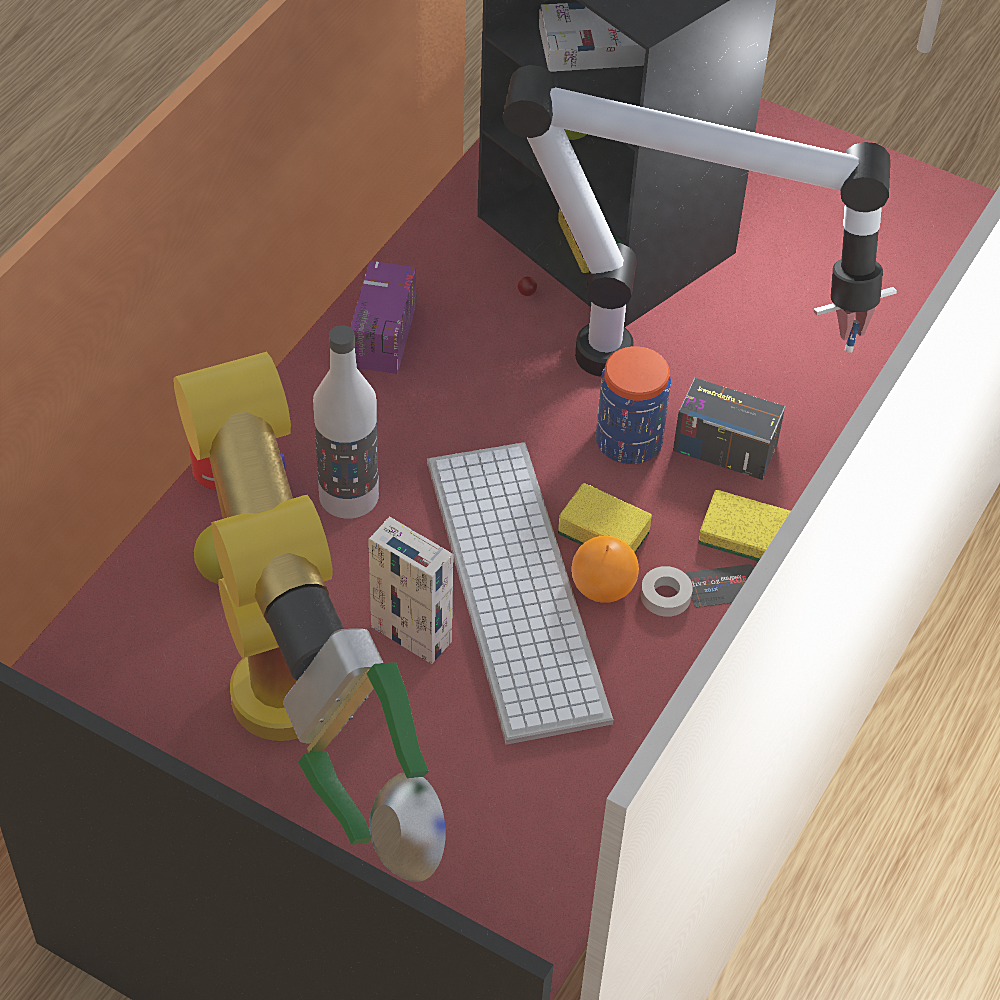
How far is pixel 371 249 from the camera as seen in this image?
351.2cm

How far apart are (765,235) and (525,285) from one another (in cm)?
36.7

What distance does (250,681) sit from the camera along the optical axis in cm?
250.1

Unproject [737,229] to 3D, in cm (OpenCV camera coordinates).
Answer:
(33.0, -37.6, 298.1)

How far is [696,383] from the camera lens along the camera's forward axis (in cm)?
276.4

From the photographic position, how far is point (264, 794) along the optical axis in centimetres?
246.2

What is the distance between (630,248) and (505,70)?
303mm

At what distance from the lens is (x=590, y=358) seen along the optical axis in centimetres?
284.8

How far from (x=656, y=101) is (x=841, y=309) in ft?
1.213

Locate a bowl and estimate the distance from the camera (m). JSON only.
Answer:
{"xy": [408, 827], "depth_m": 2.003}

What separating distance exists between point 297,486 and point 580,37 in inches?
26.68

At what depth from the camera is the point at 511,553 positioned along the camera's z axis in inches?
104.87

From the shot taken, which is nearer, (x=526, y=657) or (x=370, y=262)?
(x=526, y=657)

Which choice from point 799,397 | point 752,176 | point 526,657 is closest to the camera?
point 526,657

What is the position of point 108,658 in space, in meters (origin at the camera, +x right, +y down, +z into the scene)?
(-0.469, 0.190, 2.571)

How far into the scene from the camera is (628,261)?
275.6 cm

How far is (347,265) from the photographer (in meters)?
3.455

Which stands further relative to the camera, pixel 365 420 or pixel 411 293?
pixel 411 293
